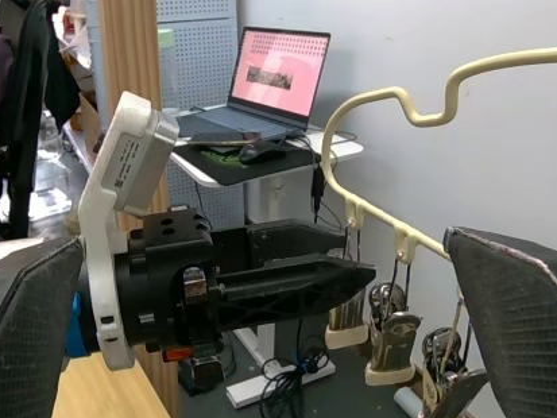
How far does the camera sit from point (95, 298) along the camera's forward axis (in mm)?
207

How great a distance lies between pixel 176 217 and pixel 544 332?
184 mm

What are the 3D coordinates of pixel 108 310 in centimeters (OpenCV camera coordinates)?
(-6.8, 4.1, 20.8)

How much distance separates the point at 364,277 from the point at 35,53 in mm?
1103

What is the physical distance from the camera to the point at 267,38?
1442 millimetres

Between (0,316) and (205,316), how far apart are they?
0.151 m

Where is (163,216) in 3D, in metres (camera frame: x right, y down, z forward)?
(-0.054, 0.003, 0.244)

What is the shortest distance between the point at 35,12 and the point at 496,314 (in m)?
1.205

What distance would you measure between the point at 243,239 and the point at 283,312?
0.043 meters

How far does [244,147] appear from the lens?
1.094 meters

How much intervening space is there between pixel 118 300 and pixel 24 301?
0.466 ft

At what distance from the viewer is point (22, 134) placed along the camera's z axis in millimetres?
1126

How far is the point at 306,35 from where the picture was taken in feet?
4.349

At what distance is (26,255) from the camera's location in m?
0.088

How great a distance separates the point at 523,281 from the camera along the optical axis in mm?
84

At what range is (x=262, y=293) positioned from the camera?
0.736 ft

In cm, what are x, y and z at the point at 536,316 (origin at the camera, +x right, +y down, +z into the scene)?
(3.7, 1.5, 8.1)

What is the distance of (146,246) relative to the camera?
218mm
